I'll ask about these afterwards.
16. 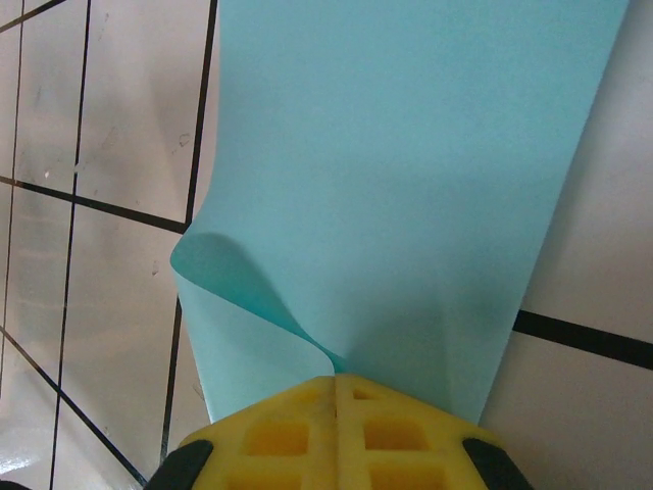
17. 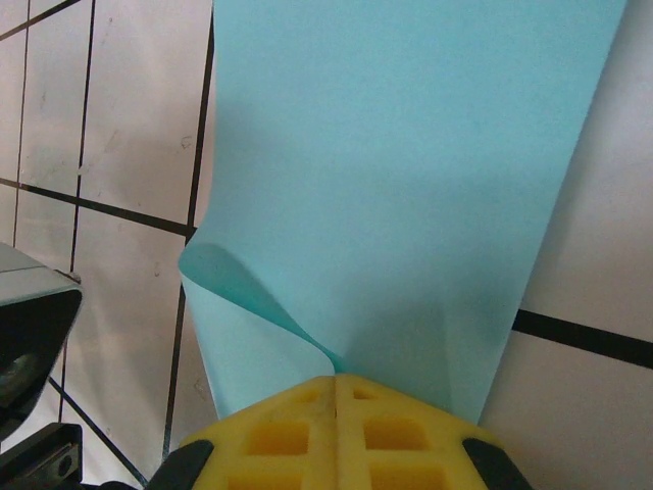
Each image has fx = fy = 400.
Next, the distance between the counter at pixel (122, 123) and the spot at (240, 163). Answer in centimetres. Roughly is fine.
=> 8 centimeters
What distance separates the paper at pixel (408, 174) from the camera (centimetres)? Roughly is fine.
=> 9 centimeters
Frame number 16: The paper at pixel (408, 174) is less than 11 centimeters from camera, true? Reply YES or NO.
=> YES
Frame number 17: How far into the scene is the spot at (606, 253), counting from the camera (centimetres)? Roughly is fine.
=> 6 centimeters
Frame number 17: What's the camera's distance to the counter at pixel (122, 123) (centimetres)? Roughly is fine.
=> 17 centimeters
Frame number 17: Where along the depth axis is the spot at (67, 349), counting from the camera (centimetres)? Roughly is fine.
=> 20 centimeters
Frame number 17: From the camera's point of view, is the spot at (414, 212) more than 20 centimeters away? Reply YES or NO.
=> NO
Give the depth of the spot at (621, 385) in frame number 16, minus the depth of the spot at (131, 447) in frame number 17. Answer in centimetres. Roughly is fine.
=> -10 centimeters
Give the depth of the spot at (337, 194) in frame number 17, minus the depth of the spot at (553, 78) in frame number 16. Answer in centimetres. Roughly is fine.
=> 3 centimeters
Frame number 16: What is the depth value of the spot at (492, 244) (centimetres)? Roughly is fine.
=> 7 centimeters
